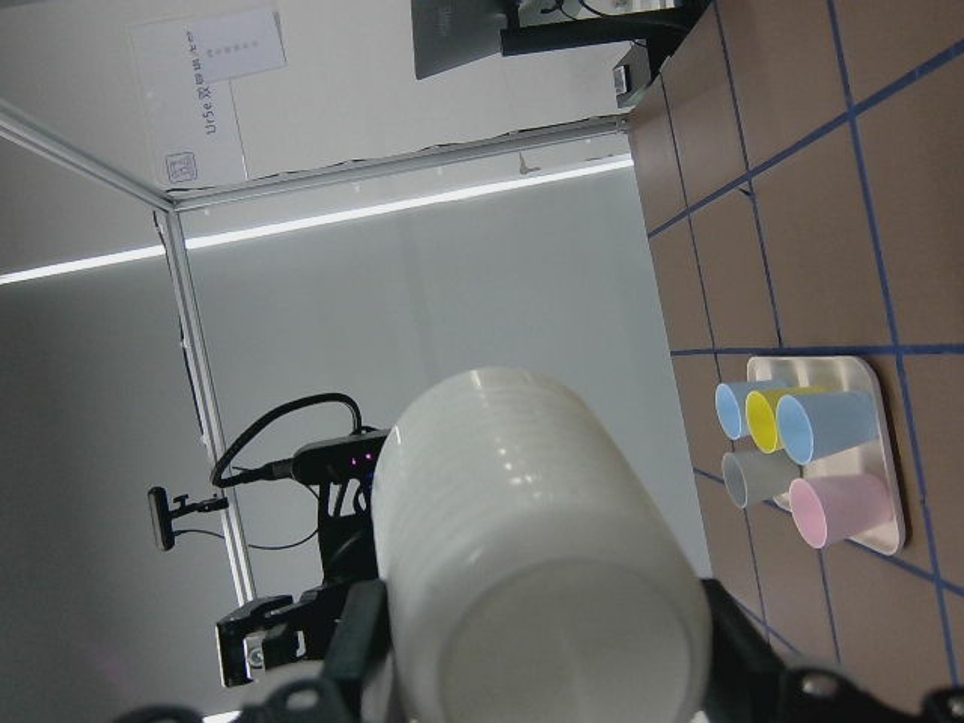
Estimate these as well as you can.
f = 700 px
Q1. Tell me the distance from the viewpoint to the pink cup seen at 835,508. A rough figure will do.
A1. Approximately 73 centimetres.

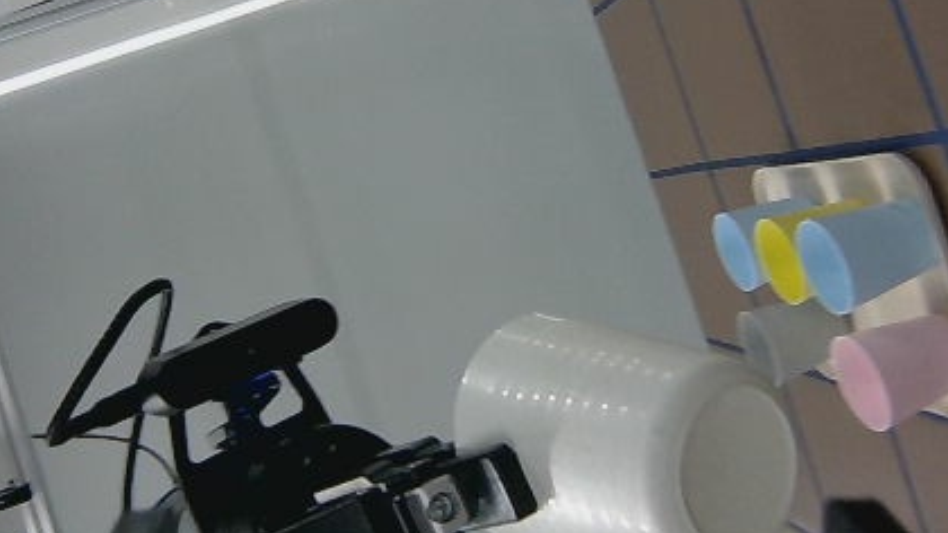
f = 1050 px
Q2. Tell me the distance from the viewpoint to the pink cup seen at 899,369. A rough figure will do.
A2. Approximately 78 centimetres.

